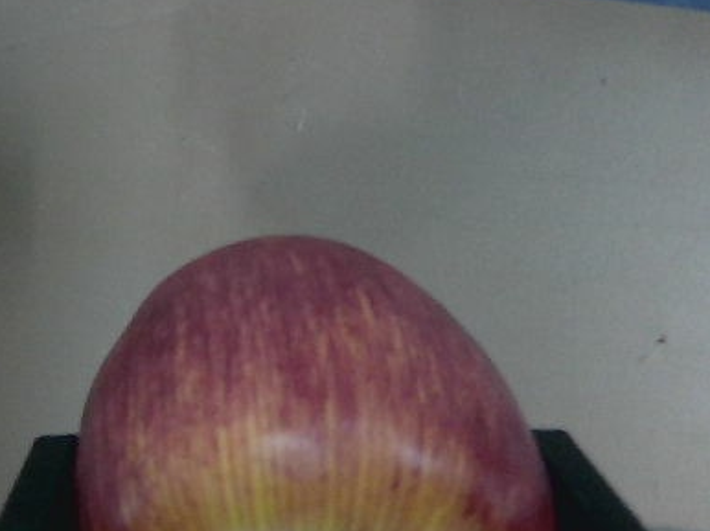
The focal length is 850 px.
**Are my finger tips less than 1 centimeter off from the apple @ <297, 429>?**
no

